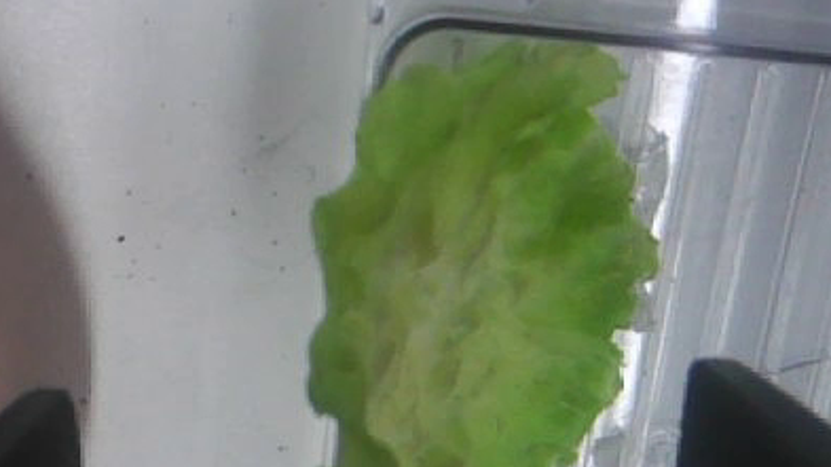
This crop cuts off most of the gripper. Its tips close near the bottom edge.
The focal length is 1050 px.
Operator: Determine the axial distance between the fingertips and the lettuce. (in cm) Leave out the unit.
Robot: 6.1
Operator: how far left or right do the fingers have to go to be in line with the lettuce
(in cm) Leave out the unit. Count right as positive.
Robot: +2.2
